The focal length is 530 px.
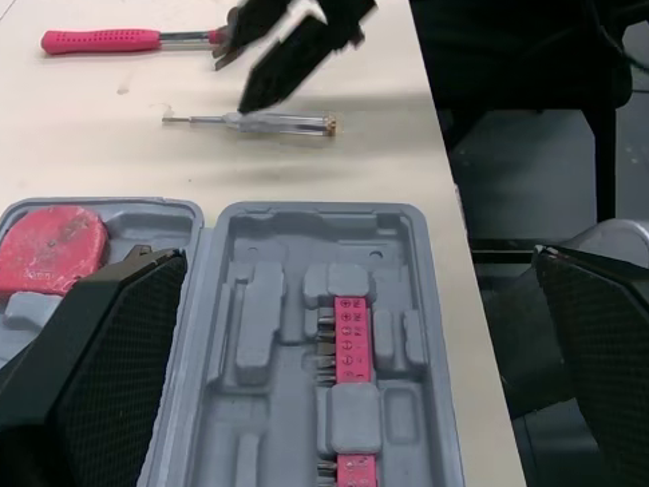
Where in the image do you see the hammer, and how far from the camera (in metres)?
(110,39), 0.433 metres

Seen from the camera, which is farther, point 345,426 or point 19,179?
point 19,179

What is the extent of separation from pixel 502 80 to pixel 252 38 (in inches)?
23.50

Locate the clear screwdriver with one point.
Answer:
(253, 123)

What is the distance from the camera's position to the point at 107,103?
0.40 meters

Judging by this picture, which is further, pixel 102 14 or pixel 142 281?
pixel 102 14

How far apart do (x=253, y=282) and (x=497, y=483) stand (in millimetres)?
144

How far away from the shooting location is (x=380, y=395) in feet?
0.78

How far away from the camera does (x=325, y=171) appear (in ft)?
1.11

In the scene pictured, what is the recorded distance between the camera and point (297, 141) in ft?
1.17

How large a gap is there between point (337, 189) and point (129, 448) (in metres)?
0.26

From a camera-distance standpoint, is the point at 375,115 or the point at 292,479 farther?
the point at 375,115

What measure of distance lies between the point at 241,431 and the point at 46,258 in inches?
5.61

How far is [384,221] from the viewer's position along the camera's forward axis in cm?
29.8

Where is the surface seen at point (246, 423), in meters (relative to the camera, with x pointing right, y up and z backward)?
(-0.034, -0.078, -0.235)

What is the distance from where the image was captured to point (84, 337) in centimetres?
6.6

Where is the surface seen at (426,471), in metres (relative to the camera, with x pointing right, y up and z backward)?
(0.042, -0.094, -0.223)

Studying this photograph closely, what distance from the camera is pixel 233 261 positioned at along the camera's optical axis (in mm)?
287

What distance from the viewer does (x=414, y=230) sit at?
29.1 centimetres
